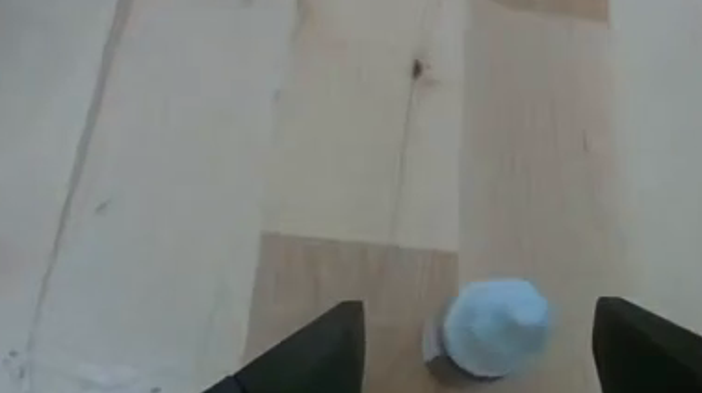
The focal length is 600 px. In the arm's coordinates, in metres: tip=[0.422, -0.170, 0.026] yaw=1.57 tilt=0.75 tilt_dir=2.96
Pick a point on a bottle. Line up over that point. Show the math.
Bottle: at (489, 327)
Spot straight below the gripper: (463, 346)
Error right in the picture ≈ 0.005 m
Error up in the picture ≈ 0.003 m
Picture right, in the arm's axes = (cos(yaw), sin(yaw)) = (cos(1.57), sin(1.57)) = (0.001, 1.000)
Picture up, in the arm's axes = (-sin(yaw), cos(yaw)) = (-1.000, 0.001)
Move = error right · picture right + error up · picture up = 0.005 · (0.001, 1.000) + 0.003 · (-1.000, 0.001) = (-0.003, 0.005) m
Goal = tip + move = (0.422, -0.170) + (-0.003, 0.005) = (0.419, -0.165) m
Length of the move = √((-0.003)² + 0.005²) = 0.006 m
Lined up before moving (within 0.02 m)? 0.006 < 0.02, so yes
